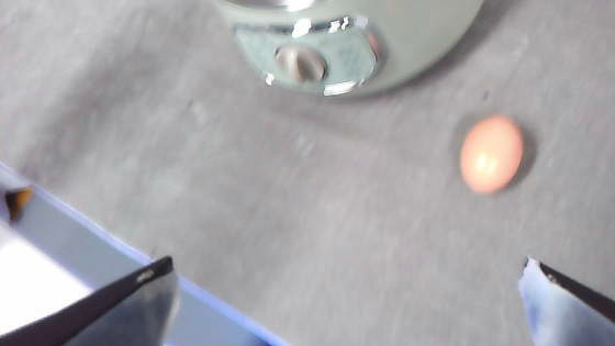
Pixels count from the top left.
**The brown egg @ x=492, y=147 less wide than 0.8 inches? Write 1 for yes and 0 for no.**
0

**What's the range from the camera to the brown egg @ x=492, y=147? Round it.**
Depth: 14 inches.

